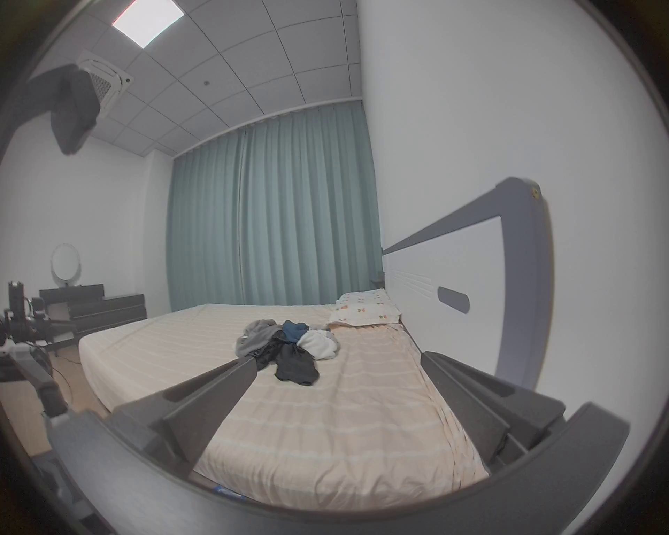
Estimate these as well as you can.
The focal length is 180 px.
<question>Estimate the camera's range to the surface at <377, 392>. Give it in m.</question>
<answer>The surface at <377, 392> sits about 0.439 meters away.</answer>
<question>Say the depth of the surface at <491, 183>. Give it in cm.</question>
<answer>19.6 centimeters.</answer>
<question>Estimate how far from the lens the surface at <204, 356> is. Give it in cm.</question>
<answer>Maybe 65.3 centimeters.</answer>
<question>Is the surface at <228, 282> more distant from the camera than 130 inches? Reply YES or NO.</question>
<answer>NO</answer>
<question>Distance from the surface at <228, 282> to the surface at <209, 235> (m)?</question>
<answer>It comes to 0.733 meters.</answer>
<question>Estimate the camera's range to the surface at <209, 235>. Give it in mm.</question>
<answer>It's about 2194 millimeters away.</answer>
